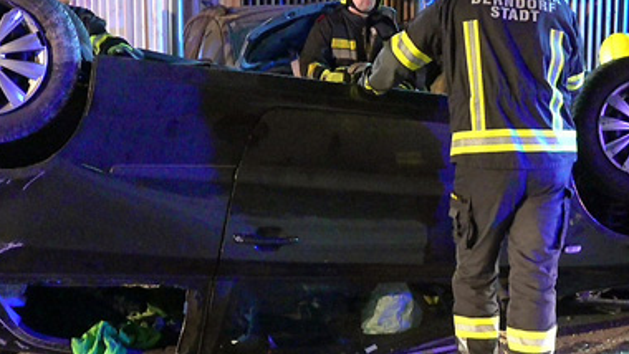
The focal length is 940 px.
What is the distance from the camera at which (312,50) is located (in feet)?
16.7

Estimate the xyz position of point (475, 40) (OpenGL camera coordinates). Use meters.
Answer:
(0.63, 0.53, -3.61)

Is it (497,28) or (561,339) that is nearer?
(497,28)

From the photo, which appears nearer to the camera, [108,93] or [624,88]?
[108,93]

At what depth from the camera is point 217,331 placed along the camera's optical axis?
11.6 feet

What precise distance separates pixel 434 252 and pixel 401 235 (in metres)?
0.17

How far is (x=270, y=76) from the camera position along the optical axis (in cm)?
360

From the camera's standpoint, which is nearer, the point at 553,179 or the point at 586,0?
the point at 553,179

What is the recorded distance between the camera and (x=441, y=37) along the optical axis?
372cm

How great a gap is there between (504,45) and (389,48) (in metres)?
0.45

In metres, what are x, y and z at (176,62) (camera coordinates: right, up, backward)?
(-0.51, 0.43, -3.60)

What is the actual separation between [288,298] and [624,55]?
1.97 metres

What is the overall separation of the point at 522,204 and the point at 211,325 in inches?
49.7

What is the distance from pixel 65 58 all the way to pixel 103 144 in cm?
32

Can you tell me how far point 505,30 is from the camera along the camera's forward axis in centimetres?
361

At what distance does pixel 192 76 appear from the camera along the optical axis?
3.51 metres

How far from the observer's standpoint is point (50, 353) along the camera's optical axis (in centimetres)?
354

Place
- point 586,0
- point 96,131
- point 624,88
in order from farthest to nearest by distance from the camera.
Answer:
point 586,0 > point 624,88 > point 96,131

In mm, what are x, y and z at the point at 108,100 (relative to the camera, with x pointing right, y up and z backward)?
(-715, 270, -3397)

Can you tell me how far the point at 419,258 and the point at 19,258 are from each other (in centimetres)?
149

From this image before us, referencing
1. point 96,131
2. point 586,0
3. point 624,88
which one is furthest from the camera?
point 586,0

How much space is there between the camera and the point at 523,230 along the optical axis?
3597 millimetres

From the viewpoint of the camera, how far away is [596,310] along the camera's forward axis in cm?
459
